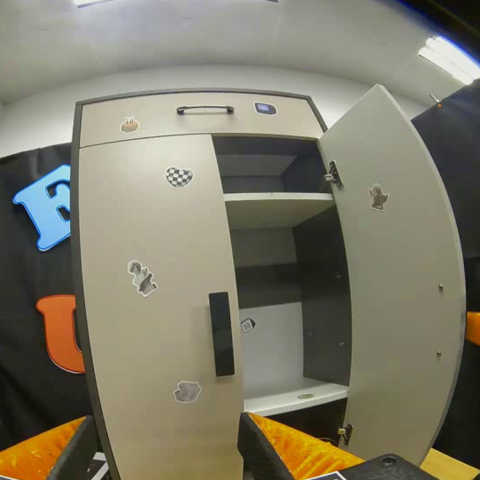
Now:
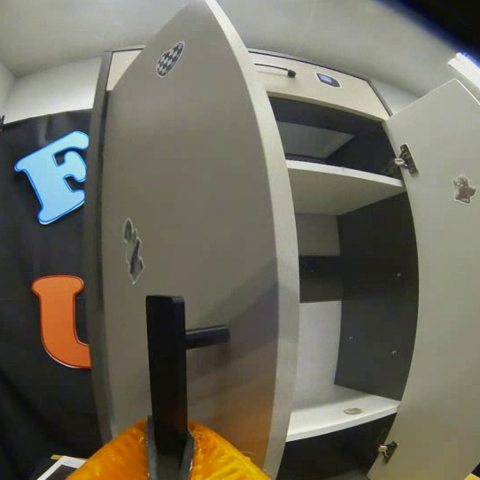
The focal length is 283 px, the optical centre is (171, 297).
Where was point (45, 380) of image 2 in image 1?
[52, 386]
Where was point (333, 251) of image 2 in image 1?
[291, 259]
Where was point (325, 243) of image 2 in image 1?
[284, 252]
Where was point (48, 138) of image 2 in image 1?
[39, 171]
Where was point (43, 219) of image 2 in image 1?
[42, 246]
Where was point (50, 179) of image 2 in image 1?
[45, 210]
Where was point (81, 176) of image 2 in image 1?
[69, 207]
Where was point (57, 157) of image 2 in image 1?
[49, 189]
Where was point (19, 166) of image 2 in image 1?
[16, 198]
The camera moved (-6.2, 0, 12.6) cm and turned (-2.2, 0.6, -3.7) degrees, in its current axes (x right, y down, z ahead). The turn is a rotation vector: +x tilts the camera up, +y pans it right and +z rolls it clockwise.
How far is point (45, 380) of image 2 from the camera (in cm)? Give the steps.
In image 1: (52, 386)
Lens distortion: too large to triangulate
Depth by eye ≈ 77.1 cm
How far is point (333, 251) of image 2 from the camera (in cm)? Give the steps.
In image 1: (291, 259)
Lens distortion: too large to triangulate
Depth by eye ≈ 58.9 cm
